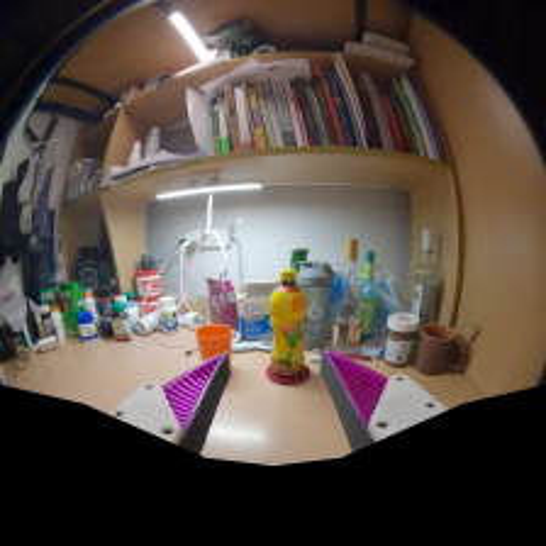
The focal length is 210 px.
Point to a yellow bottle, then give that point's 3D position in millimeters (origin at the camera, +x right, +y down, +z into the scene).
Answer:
(288, 325), at (25, 94, 364)

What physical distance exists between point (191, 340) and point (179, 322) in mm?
123

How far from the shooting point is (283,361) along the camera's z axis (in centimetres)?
38.2

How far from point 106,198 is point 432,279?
3.229ft

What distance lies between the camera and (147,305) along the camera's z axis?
25.49 inches

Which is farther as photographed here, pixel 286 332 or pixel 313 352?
pixel 313 352

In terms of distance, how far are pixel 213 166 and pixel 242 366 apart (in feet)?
1.521

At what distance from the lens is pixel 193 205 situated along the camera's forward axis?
0.815m

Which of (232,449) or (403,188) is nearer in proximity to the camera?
(232,449)

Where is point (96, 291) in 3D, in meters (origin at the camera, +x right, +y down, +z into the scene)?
(-0.605, 0.066, 0.526)

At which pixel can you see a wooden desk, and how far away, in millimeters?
(269, 420), 272 millimeters

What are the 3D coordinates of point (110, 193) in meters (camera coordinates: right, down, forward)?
(-0.534, -0.255, 0.501)

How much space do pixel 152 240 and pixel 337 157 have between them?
857 mm

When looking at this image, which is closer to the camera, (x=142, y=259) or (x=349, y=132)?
(x=349, y=132)

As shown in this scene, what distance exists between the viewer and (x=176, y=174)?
46.2 centimetres

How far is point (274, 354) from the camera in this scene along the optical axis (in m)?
0.393

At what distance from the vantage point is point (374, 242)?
71.7 centimetres

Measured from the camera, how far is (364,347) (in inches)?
18.71

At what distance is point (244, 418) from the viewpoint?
276 millimetres
